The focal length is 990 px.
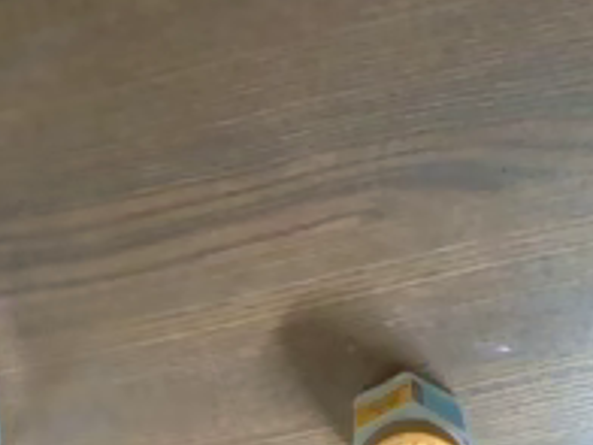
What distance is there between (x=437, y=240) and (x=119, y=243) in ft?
0.384

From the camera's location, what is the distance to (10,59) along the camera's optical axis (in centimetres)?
35.6

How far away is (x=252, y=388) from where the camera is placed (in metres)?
0.378

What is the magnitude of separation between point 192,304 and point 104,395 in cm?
5.0

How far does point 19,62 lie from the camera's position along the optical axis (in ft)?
1.169

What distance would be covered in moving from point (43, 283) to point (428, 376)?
0.147 metres

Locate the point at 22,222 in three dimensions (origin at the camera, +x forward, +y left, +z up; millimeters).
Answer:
(369, 102, 1)

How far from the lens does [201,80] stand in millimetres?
354

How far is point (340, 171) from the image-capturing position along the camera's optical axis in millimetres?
358

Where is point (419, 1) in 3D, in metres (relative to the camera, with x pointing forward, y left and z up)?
(0.343, -0.044, 0.079)

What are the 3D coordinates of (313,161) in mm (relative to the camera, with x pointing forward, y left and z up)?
(358, -6, 22)

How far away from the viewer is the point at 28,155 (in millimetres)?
364

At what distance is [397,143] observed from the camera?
354mm

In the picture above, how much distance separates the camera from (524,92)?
34.8 cm

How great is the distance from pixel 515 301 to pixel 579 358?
0.032 m

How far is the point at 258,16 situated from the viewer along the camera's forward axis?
0.347 m

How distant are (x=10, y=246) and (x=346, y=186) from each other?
0.128 m

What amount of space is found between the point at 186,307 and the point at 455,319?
10.0 centimetres
